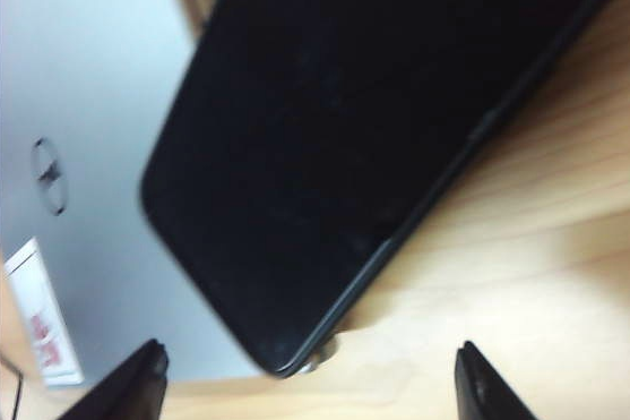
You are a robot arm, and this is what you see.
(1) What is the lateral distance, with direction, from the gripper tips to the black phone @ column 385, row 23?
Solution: right: 0.013 m
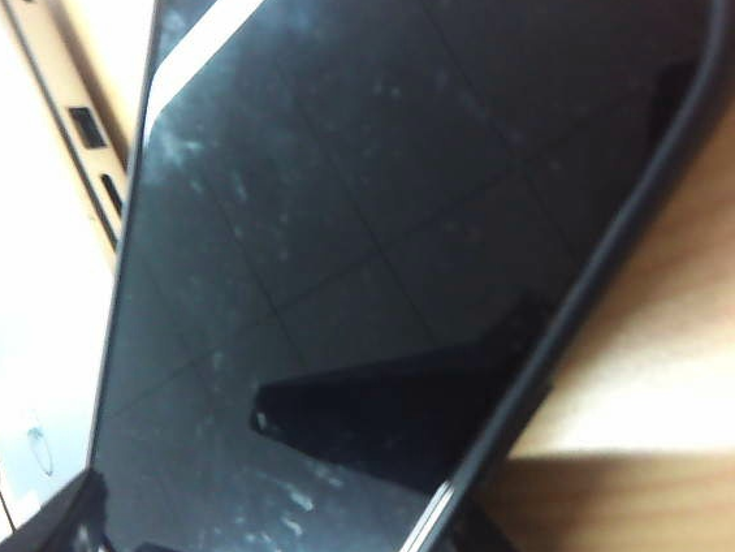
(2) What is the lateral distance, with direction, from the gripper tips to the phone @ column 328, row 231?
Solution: right: 0.009 m
